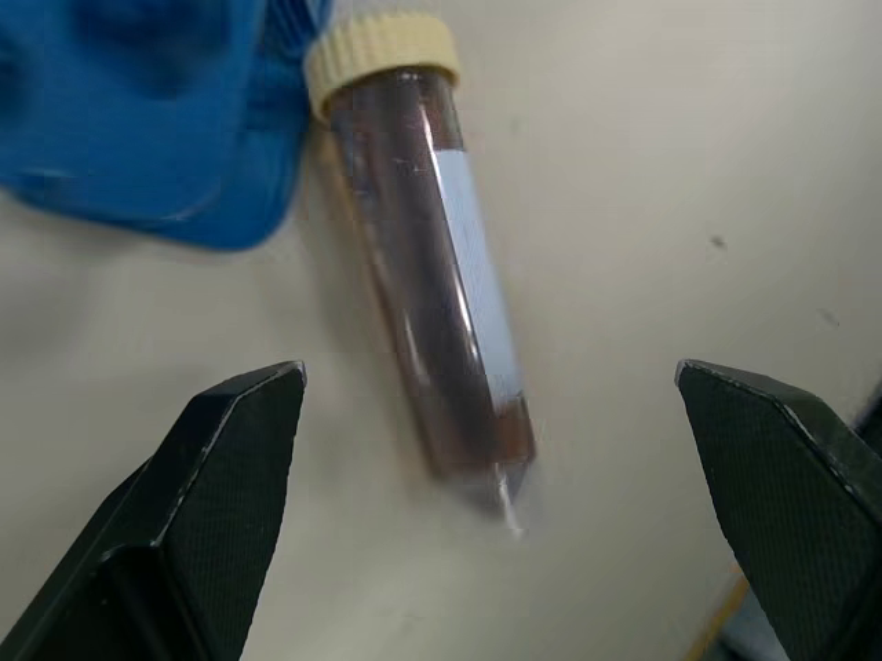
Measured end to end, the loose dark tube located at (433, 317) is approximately 116 millimetres.
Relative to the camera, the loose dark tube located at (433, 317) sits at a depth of 127 millimetres.
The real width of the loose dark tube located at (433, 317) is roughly 28 millimetres.
